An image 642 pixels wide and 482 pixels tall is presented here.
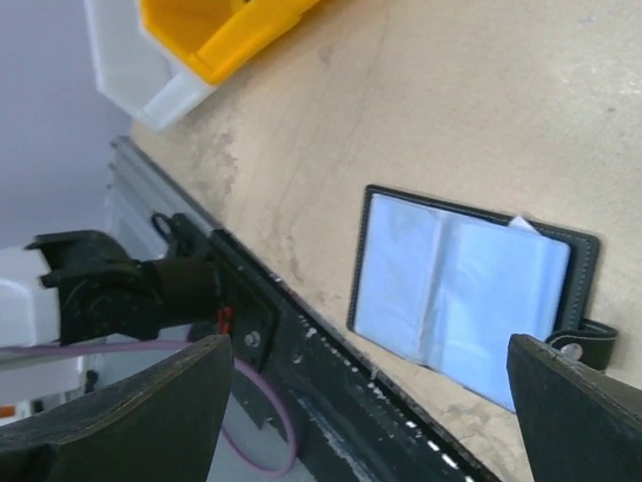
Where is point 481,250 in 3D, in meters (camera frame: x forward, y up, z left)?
(0.271, -0.005, -0.087)

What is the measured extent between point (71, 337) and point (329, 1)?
1.019 feet

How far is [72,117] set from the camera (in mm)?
652

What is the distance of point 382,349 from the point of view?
347 mm

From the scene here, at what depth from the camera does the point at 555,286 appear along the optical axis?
237 mm

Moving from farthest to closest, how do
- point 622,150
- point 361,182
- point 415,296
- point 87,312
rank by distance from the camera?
point 87,312 > point 361,182 > point 415,296 > point 622,150

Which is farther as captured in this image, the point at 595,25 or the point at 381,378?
the point at 381,378

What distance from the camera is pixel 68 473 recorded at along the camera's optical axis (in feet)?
0.237

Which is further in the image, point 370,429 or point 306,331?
point 306,331

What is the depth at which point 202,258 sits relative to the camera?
49.6 cm

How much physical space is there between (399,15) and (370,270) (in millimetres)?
161

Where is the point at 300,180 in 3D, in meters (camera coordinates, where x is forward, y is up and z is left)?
(0.404, 0.046, 0.014)

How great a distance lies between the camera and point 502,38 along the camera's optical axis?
26.2 cm

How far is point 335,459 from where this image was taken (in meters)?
0.381

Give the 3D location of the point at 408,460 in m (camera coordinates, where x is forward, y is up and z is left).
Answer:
(0.329, -0.145, -0.058)

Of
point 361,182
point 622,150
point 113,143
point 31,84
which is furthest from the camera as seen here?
point 113,143

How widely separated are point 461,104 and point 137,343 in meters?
0.331

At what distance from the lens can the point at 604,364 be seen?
22.2 cm

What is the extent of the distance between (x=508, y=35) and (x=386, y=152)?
10.2 cm

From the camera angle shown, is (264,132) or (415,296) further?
(264,132)

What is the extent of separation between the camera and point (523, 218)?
25.3 centimetres

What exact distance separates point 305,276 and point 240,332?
10.2 cm

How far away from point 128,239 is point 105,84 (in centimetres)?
23.8
